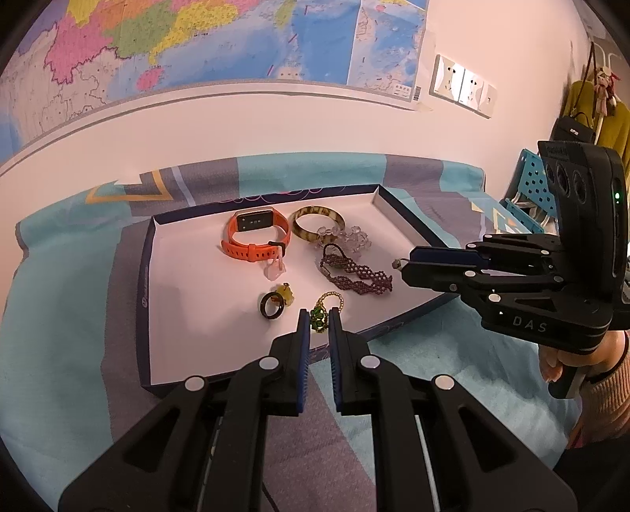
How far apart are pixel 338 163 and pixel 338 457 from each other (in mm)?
370

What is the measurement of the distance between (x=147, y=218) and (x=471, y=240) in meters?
0.47

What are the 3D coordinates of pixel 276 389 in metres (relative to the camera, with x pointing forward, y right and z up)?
(0.071, -0.013, -0.045)

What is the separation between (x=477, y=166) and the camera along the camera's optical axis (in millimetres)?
532

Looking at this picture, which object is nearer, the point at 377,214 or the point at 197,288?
the point at 197,288

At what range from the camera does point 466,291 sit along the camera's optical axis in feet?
0.41

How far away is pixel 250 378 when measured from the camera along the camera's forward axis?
0.07m

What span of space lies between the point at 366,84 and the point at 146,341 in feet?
1.37

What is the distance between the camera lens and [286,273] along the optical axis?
224 mm

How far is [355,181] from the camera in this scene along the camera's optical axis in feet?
1.28

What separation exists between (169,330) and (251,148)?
262 millimetres

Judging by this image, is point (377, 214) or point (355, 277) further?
point (377, 214)

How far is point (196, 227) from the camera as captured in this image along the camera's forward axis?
244mm

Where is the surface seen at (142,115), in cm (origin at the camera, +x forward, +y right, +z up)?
(21.3, -22.4, 17.8)

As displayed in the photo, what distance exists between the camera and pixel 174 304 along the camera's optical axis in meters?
0.18

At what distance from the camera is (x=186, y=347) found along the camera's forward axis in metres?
0.15

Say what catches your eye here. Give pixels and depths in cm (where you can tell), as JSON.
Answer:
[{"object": "gold beaded ring", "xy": [324, 313]}, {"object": "tray", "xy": [147, 276], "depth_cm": 17.1}, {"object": "purple woven bracelet", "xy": [354, 274]}]

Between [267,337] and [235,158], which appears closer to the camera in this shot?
[267,337]
